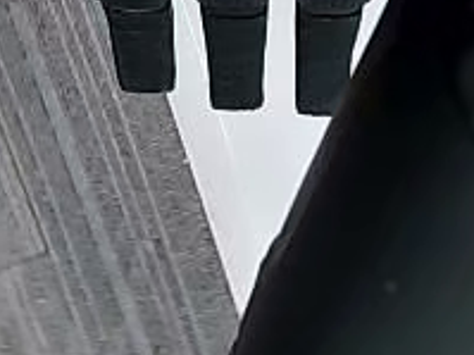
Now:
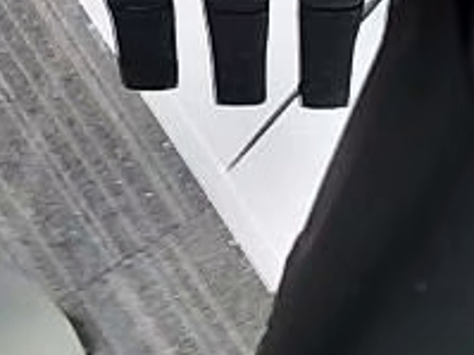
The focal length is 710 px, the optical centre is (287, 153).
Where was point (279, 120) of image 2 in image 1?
out of view
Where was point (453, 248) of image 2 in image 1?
on the gripper
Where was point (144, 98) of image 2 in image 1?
out of view
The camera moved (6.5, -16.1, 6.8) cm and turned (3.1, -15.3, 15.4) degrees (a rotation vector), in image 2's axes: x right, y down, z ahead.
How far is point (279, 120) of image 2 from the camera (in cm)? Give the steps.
Same point in image 1: out of view, so can't triangulate
Depth by eye ≈ 40.6 cm
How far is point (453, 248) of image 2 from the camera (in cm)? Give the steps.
Same point in image 1: it moves with the camera, so can't triangulate
Depth by eye ≈ 4.5 cm
